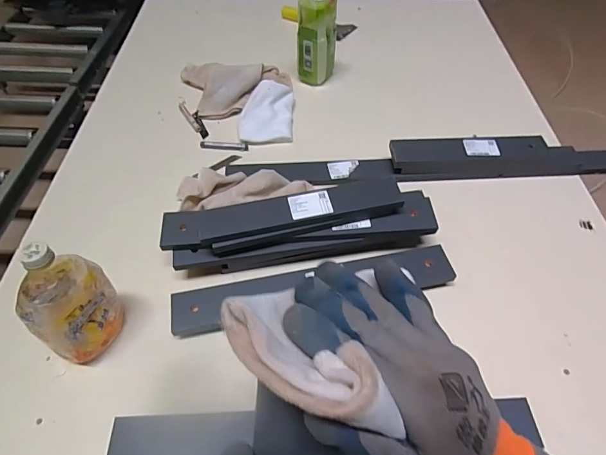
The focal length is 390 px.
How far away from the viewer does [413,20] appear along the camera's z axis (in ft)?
3.692

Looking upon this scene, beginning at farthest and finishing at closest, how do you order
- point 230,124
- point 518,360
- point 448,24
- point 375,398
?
point 448,24
point 230,124
point 518,360
point 375,398

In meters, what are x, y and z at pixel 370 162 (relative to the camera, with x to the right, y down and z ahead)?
(0.132, -0.127, 0.763)

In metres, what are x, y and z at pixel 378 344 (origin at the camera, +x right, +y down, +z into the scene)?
(0.045, 0.069, 0.231)

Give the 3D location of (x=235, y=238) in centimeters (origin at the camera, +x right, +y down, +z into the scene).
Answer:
(-9.9, 1.7, 57.0)

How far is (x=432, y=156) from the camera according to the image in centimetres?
73.4

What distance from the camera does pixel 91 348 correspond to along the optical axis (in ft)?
1.699

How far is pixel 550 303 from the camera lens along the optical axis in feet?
1.957

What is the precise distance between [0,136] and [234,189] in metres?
1.948

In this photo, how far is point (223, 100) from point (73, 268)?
20.66 inches

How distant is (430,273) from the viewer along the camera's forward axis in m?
0.609

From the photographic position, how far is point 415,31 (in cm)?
109.1

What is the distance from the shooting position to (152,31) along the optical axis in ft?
3.630

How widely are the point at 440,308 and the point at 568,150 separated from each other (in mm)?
430

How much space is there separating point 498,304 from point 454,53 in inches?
28.10

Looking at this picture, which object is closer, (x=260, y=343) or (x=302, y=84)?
(x=260, y=343)

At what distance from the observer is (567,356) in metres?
0.552

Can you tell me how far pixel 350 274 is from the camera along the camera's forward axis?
0.255 meters

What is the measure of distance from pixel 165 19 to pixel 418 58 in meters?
0.731

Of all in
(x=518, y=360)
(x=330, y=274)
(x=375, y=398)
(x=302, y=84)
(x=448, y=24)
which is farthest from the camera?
(x=448, y=24)

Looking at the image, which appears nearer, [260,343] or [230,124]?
[260,343]

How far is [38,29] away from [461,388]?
105.43 inches

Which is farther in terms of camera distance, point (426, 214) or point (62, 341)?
point (426, 214)
